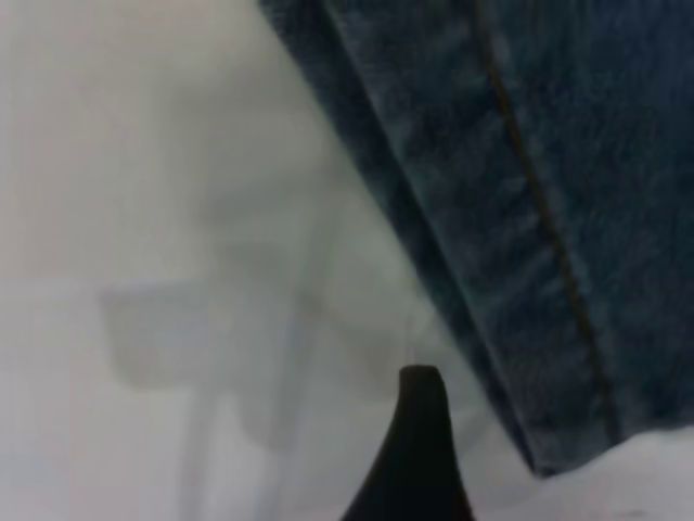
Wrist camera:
depth reading for pixel (482, 125): 0.107 metres
viewer distance to pixel (203, 232): 0.115 metres
direct distance pixel (169, 321)–pixel (150, 288): 0.008 metres
pixel (384, 229) depth (from camera): 0.117 metres
